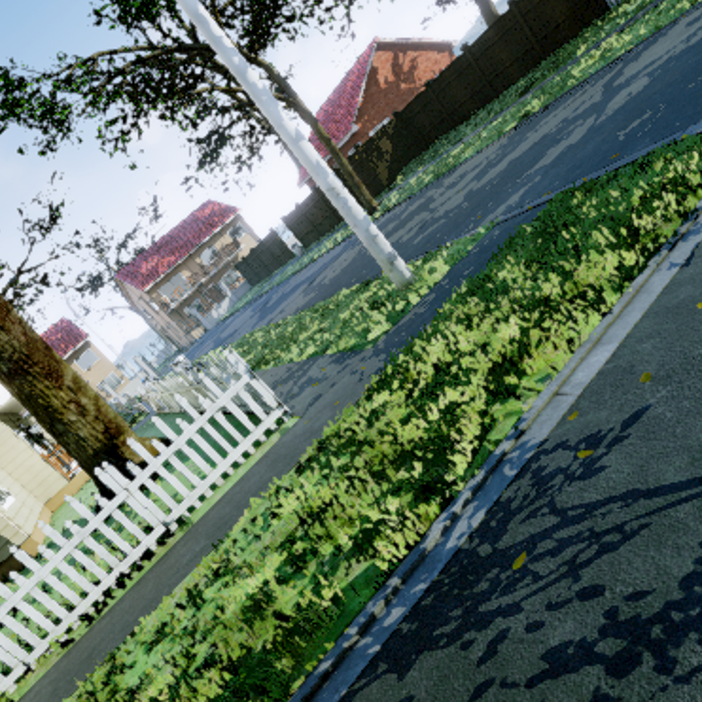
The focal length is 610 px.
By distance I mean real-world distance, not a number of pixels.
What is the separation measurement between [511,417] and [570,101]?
1172 centimetres

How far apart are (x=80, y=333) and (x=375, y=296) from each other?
5567 centimetres

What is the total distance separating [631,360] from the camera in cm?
348

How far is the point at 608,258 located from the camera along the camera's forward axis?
465 cm

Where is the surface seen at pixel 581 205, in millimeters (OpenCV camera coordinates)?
(2458, -1508, 6559)

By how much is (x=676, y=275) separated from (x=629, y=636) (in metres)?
2.69

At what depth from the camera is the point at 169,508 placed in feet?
24.7

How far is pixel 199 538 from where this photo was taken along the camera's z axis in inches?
243

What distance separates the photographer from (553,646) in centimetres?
219

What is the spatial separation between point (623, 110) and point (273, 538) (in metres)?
7.93

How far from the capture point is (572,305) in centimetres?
426

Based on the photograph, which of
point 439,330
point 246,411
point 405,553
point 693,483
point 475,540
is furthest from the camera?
point 246,411

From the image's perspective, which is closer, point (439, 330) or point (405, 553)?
point (405, 553)

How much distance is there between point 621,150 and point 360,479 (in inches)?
214

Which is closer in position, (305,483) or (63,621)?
(305,483)

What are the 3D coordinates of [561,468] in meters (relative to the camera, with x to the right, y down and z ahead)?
(1.11, 0.62, 3.09)

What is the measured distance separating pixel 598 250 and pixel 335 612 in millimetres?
3547

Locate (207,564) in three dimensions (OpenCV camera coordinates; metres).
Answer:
(-1.29, 1.94, 5.30)

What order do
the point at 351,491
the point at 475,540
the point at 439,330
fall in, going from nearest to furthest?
the point at 475,540 → the point at 351,491 → the point at 439,330

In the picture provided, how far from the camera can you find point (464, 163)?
18.4 m

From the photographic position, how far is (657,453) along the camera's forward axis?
268 centimetres

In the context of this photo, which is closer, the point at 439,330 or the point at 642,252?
the point at 642,252

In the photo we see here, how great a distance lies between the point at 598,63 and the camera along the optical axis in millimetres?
14576
